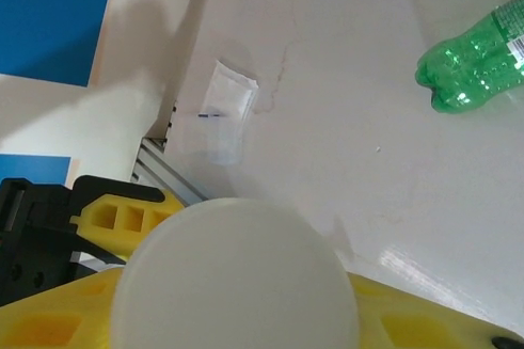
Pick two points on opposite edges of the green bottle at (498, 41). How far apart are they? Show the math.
True size ≈ 5.6 cm
Edge pixels: (484, 17), (523, 83)
Apparent size = √((523 - 484)² + (83 - 17)²) = 77 px
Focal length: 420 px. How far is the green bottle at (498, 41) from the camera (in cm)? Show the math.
Distance from the camera = focal length × true size / apparent size = 420 × 5.6 / 77 = 30.5 cm
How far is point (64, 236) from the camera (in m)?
0.18
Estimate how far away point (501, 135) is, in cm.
34.3
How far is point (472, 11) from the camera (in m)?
0.37
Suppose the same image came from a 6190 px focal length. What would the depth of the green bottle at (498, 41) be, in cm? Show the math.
Distance from the camera = focal length × true size / apparent size = 6190 × 5.6 / 77 = 450.2 cm
